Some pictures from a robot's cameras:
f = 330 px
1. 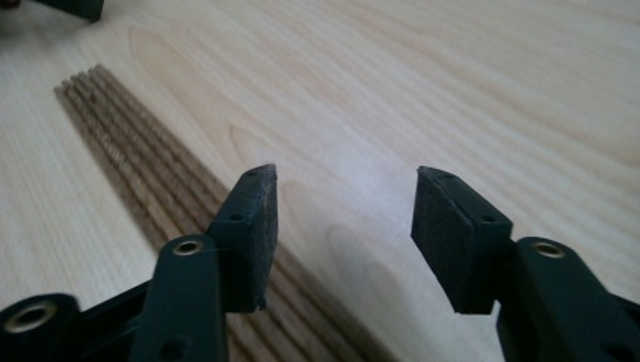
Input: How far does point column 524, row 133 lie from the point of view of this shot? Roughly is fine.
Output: 0.16 m
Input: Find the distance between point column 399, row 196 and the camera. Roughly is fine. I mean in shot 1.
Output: 0.14 m
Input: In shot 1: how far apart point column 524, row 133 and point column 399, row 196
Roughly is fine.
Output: 0.07 m
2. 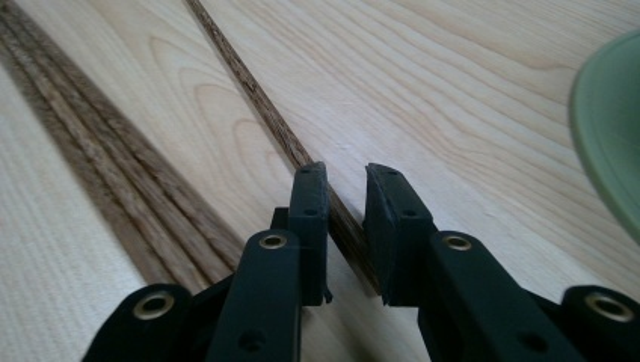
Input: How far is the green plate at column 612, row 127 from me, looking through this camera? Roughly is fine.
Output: 0.12 m
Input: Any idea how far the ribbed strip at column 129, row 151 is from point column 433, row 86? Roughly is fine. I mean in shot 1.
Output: 0.16 m
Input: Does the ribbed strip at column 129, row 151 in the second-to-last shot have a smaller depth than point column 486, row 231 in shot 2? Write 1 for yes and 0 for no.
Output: 0
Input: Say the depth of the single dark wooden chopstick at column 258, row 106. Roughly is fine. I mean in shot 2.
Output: 0.14 m
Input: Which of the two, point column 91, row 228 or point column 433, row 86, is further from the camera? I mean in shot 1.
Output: Point column 433, row 86
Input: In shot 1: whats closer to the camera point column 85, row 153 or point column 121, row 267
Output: Point column 121, row 267
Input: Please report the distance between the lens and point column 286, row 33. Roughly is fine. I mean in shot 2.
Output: 0.16 m
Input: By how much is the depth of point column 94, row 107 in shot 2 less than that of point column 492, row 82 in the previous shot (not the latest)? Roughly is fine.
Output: 0.04 m
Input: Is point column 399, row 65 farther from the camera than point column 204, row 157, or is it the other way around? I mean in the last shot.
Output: Point column 399, row 65
